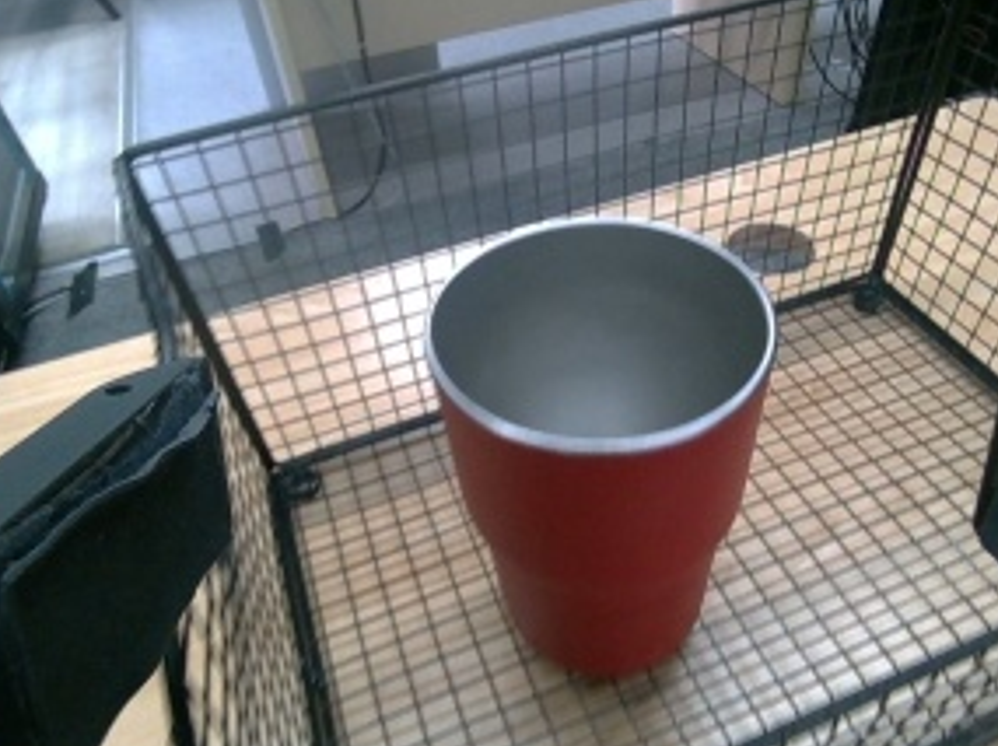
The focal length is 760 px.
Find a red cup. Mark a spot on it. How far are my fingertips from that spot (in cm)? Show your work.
Where the fingertips would meet: pixel (590, 385), depth ≈ 11.2 cm
Red cup: pixel (600, 327), depth ≈ 23.3 cm
Ahead = object depth - fingertip depth = 23.3 - 11.2 = 12.1 cm
Right of the fingertips ≈ 1.4 cm
Down from the fingertips ≈ -1.6 cm
Distance = √(ahead² + right² + down²) = √(12.1² + 1.4² + (-1.6)²) = 12.3 cm
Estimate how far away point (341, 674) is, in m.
0.274
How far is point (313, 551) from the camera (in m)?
0.310
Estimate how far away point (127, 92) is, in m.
2.182
